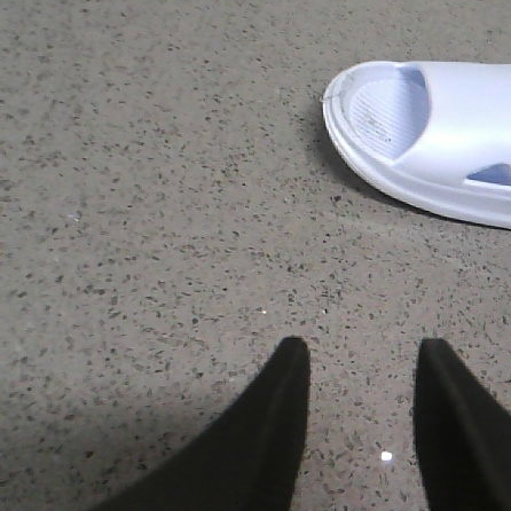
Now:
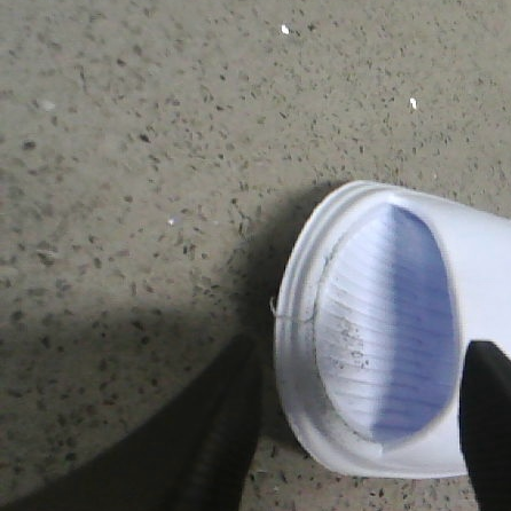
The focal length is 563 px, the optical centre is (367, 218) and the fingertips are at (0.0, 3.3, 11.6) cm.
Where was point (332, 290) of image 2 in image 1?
[359, 101]
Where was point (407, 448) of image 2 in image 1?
[406, 155]
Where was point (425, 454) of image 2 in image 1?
[421, 163]
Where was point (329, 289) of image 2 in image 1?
[356, 99]
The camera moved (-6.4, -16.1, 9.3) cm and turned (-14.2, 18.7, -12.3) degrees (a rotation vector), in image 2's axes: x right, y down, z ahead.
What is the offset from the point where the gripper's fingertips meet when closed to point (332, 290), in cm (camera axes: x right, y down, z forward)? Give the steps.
In image 1: (359, 101)
Lens distortion: small
Corrected for the turn = (359, 101) rotated by (14.2, -18.7, 12.3) degrees = (205, -88)
Parallax in y = -88 − 290 = -378 px
Pixels from centre = -88 − 218 = -306 px
Depth = (focal length × move down − pixels from centre × move ahead) / parallax = (563 × (-16.1) − (-306) × 9.3) / (-378) = (-9064.3 − (-2845.8)) / (-378) = -6218.5 / (-378) = 16.5 cm
Right of the camera = (x − centre x) × depth / focal length = (332 − 367) × 16.5 / 563 = -1.0 cm
Down from the camera = (y − centre y) × depth / focal length = (290 − 218) × 16.5 / 563 = 2.1 cm
Offset = (right, down, depth) − fingertips = (-1.0, 2.1, 16.5) − (0.0, 3.3, 11.6) = (-1.0, -1.2, 4.9) cm
Would the fingertips close on that exact spot? no
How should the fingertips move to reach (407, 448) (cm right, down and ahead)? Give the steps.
In image 1: (406, 155)
Lens distortion: small
Corrected for the turn = (406, 155) rotated by (14.2, -18.7, 12.3) degrees = (246, -8)
Parallax in y = -8 − 448 = -456 px
Pixels from centre = -8 − 218 = -226 px
Depth = (focal length × move down − pixels from centre × move ahead) / parallax = (563 × (-16.1) − (-226) × 9.3) / (-456) = (-9064.3 − (-2101.8)) / (-456) = -6962.5 / (-456) = 15.3 cm
Right of the camera = (x − centre x) × depth / focal length = (407 − 367) × 15.3 / 563 = 1.1 cm
Down from the camera = (y − centre y) × depth / focal length = (448 − 218) × 15.3 / 563 = 6.3 cm
Offset = (right, down, depth) − fingertips = (1.1, 6.3, 15.3) − (0.0, 3.3, 11.6) = (1.1, 3.0, 3.7) cm
Would the fingertips close on that exact spot? no
